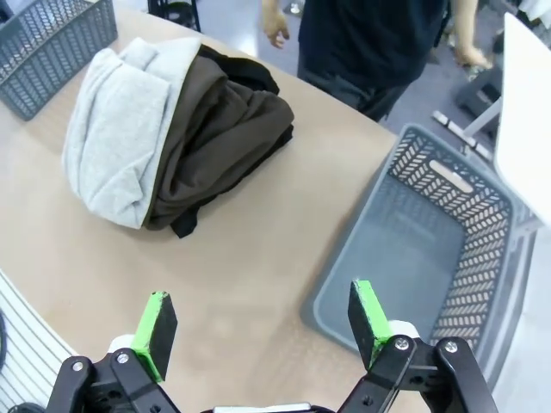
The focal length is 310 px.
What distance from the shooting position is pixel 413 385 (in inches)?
3.45

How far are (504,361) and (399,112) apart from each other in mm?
1569

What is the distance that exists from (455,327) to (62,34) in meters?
0.808

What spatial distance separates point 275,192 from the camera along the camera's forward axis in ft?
1.549

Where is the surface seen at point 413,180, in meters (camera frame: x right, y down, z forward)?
(0.228, -0.057, 0.484)

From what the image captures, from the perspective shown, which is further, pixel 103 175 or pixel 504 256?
pixel 504 256

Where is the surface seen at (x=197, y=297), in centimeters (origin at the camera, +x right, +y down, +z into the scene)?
(-10.5, 11.1, 40.6)

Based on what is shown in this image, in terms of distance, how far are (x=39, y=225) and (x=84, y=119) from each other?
22.0 cm

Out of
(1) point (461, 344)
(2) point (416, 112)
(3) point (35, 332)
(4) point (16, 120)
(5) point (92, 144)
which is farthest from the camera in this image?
(2) point (416, 112)

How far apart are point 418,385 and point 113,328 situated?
0.407m

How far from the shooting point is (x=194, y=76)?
0.310 meters

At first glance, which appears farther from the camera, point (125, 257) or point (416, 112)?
point (416, 112)

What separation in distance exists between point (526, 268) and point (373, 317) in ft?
6.764

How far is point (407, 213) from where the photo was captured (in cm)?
48.5

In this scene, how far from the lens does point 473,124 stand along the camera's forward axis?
1628mm

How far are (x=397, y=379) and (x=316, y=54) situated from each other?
28.64 inches

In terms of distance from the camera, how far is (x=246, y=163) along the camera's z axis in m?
0.386

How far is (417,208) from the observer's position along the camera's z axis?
0.491 meters

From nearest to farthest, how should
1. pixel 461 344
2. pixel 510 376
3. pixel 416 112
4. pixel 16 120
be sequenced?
pixel 461 344
pixel 16 120
pixel 510 376
pixel 416 112

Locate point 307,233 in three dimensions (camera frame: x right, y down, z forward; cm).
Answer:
(4.7, 2.8, 45.7)

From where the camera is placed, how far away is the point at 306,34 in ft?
2.134

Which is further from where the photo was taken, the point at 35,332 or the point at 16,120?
the point at 16,120

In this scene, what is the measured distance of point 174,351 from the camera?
0.377 meters
